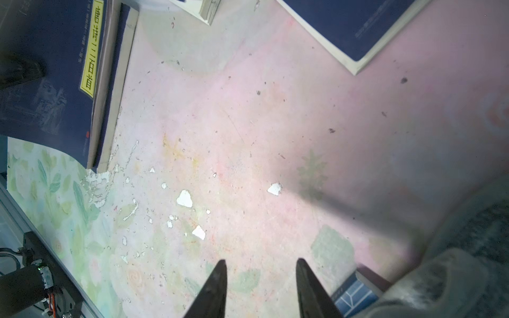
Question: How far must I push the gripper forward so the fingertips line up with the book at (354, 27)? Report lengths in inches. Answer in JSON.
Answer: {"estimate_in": 2.5}

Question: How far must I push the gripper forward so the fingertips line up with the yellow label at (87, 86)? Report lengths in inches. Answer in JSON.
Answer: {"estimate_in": 5.9}

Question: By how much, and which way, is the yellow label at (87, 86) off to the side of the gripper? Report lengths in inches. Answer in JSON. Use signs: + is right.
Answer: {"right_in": -7.4}

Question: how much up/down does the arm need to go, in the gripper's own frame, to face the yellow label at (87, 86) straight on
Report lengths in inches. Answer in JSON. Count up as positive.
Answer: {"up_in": 2.7}

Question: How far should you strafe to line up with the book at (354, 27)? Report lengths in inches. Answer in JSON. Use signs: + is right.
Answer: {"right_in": 2.2}

